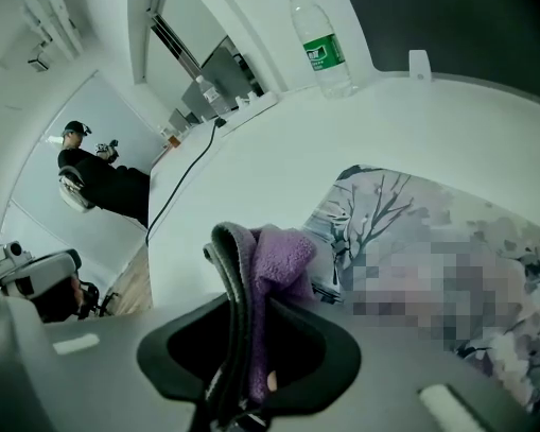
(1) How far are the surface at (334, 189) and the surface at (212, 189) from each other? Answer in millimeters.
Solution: 216 millimeters or so.
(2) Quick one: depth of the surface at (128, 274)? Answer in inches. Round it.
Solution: Roughly 80 inches.
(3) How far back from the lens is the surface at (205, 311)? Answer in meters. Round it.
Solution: Its depth is about 0.07 meters.
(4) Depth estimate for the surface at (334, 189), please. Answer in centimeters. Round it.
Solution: 15 centimeters from the camera.
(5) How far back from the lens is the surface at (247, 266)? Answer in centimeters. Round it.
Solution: 10 centimeters or so.
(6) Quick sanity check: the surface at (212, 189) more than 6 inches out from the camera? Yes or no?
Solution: Yes
